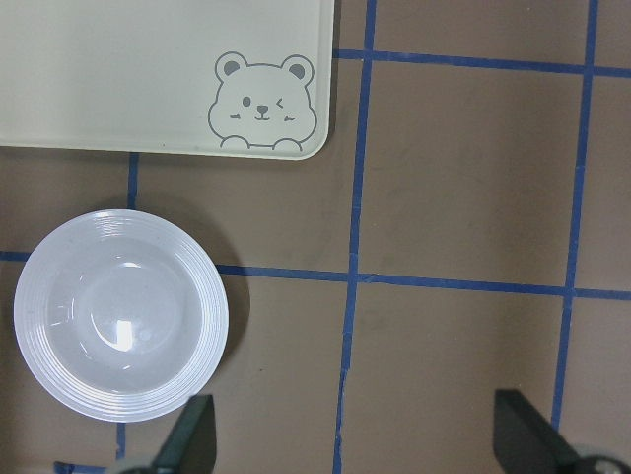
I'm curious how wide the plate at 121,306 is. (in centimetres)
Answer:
22.1 cm wide.
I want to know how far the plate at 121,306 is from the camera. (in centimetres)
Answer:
I'd say 50.0 cm.
